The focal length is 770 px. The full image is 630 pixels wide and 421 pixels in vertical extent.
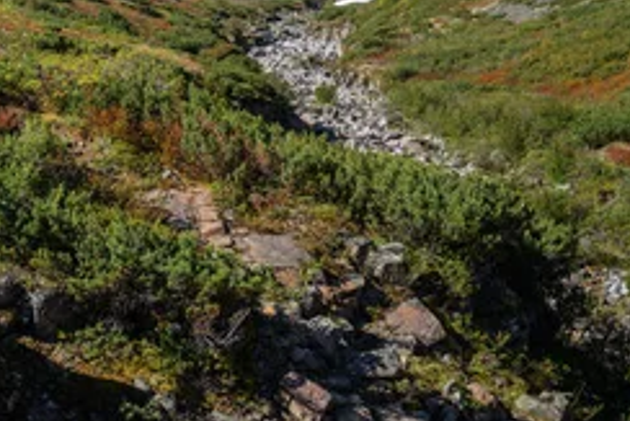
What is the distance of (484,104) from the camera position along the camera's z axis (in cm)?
2935

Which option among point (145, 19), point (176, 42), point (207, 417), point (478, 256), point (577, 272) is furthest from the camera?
point (145, 19)

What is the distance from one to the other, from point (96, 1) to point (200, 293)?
133 feet

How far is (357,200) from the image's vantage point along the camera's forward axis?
39.1 feet

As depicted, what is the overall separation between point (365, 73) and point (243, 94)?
59.0ft

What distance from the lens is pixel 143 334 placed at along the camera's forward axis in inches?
318

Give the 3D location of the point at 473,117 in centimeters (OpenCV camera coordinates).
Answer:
(527, -328, 2798)

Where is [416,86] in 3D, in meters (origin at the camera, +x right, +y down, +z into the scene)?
(4.17, -5.41, 34.29)

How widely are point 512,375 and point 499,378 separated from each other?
0.22 m

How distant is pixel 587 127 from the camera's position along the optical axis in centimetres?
2608

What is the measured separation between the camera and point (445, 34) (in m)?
46.0

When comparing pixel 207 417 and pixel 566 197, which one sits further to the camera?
pixel 566 197

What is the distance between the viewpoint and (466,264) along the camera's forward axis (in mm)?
11116

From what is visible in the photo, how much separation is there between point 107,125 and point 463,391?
24.0 ft

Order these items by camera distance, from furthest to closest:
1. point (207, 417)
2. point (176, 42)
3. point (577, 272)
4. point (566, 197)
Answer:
point (176, 42)
point (566, 197)
point (577, 272)
point (207, 417)

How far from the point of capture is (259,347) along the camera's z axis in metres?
8.39

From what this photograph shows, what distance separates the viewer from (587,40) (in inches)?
1456

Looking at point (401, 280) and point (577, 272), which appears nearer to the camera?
point (401, 280)

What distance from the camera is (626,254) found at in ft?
60.7

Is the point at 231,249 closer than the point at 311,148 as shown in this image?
Yes

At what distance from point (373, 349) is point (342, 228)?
2579 millimetres

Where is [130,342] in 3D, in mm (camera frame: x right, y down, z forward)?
(-1949, 1382, 7918)

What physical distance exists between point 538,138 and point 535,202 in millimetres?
8199
